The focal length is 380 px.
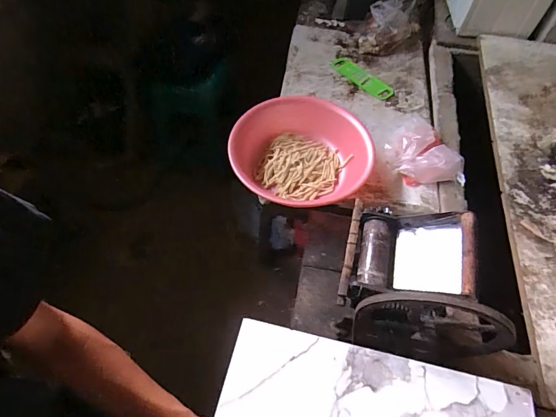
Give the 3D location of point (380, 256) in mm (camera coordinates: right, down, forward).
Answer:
(203, 95, 751)

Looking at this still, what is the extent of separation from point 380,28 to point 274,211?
89.7 cm

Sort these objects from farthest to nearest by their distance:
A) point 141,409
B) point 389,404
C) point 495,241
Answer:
point 495,241 > point 389,404 > point 141,409

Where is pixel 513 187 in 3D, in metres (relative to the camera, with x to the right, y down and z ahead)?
(0.724, -0.066, 1.162)

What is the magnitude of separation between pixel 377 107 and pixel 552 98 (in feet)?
2.124

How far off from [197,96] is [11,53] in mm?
650

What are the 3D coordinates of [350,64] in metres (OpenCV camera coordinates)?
(0.298, -0.593, 1.555)

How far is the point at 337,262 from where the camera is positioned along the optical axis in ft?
3.227

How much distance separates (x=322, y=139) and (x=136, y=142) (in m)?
0.799

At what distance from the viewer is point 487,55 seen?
4.977 ft

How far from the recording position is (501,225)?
108.7 centimetres

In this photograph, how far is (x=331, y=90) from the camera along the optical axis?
1457 mm

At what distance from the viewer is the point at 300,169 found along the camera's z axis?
1180mm

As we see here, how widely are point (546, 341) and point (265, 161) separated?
879mm

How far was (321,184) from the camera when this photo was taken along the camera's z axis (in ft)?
3.772

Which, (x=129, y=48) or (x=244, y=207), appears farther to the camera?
(x=244, y=207)

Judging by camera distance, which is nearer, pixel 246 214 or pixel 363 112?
pixel 363 112

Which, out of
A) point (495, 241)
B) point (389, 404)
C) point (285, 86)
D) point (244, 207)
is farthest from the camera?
point (244, 207)

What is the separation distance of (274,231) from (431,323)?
1.046 meters

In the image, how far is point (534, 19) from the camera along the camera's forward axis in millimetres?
1551

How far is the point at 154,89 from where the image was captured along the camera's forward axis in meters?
1.463

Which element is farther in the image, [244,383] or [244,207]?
[244,207]

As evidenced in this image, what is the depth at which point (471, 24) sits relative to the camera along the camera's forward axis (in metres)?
1.581
